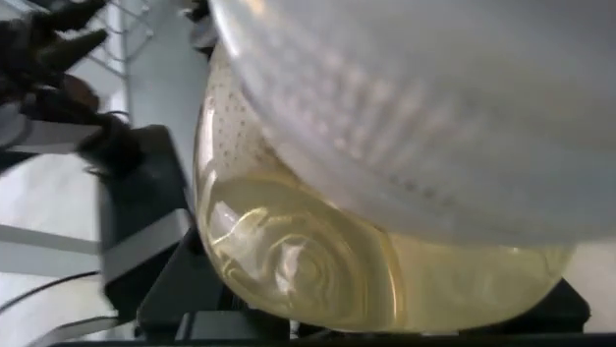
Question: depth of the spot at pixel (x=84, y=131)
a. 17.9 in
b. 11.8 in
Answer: a.

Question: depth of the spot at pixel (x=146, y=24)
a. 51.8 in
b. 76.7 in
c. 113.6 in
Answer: c.

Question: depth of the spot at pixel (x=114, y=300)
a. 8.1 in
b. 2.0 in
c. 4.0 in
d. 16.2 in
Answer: d.

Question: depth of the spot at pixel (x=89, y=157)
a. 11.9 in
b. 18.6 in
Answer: b.

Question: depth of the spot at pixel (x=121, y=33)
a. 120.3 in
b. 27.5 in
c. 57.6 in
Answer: a.

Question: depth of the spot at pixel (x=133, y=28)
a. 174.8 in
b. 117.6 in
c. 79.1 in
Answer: b.

